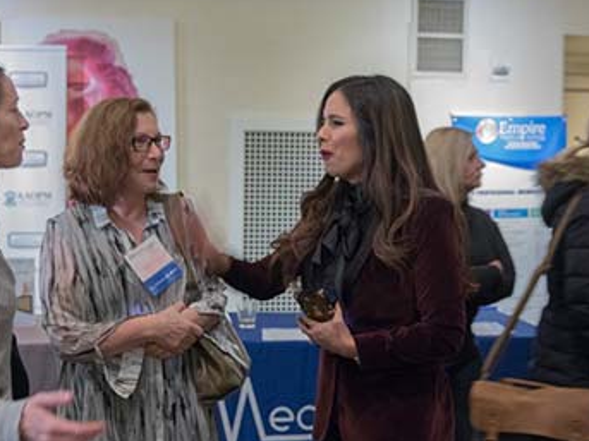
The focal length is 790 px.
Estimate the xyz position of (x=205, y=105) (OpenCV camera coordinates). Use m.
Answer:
(-0.53, -0.69, 4.70)

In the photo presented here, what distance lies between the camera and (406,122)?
171 centimetres

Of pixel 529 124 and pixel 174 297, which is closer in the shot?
pixel 174 297

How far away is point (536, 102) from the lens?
5148 mm

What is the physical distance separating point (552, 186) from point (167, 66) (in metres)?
3.02

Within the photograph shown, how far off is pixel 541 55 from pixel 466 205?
9.11 ft

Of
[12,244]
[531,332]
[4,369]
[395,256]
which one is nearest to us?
[4,369]

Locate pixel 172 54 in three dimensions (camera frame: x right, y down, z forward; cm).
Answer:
(-71, -97, 460)

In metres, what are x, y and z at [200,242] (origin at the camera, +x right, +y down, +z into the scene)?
(-0.22, 0.05, 1.84)

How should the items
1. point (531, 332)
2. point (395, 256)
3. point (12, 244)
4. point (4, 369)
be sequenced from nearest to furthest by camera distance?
point (4, 369), point (395, 256), point (531, 332), point (12, 244)

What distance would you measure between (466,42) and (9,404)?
4.44m

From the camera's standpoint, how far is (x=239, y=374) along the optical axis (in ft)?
5.72

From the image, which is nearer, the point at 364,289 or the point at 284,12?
the point at 364,289

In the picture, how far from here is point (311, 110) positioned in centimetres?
478

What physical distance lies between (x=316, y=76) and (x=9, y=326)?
3.64 metres

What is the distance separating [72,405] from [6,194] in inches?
124

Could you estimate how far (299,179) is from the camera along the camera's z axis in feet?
15.8

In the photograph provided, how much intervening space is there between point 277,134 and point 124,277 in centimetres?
315

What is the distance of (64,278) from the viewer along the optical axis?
1.62 metres

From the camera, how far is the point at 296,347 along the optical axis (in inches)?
114

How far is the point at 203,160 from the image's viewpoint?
15.5ft

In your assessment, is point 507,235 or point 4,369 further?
point 507,235

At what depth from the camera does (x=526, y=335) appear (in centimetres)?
296
